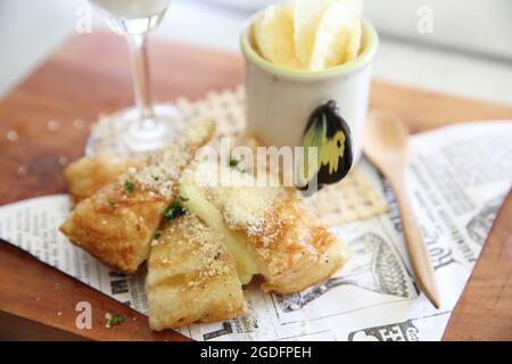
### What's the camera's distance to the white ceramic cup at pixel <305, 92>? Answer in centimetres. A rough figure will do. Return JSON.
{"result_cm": 51}

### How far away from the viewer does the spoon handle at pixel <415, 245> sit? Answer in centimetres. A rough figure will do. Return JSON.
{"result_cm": 51}

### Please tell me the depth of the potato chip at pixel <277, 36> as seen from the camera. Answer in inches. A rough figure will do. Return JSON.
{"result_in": 20}

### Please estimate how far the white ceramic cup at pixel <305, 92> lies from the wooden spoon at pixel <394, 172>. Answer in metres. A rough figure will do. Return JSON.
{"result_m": 0.08}

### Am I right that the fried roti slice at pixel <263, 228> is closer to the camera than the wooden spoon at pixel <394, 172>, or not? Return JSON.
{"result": true}

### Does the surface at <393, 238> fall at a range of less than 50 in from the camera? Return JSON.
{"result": true}

